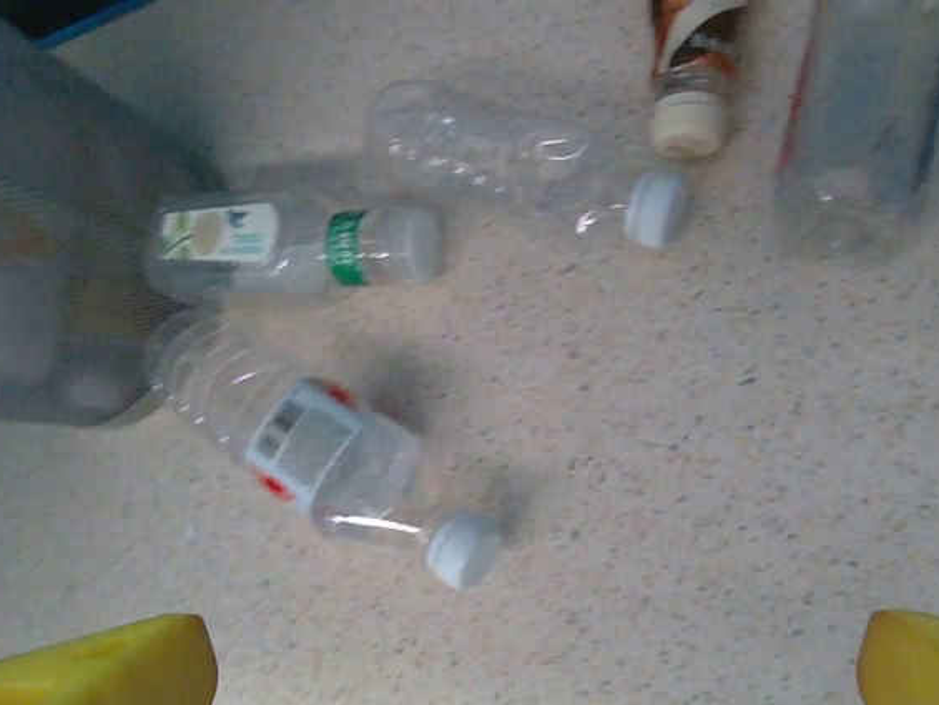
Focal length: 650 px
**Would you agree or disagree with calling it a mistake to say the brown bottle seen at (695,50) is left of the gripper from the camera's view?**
agree

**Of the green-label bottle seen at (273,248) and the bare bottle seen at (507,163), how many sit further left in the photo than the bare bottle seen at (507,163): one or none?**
one

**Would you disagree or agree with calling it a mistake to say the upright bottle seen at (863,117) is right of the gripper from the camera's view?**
disagree

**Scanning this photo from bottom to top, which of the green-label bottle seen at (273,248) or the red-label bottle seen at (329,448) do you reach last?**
the green-label bottle

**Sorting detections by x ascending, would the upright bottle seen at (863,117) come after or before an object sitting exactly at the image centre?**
after

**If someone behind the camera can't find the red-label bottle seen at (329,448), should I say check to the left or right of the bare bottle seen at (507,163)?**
left

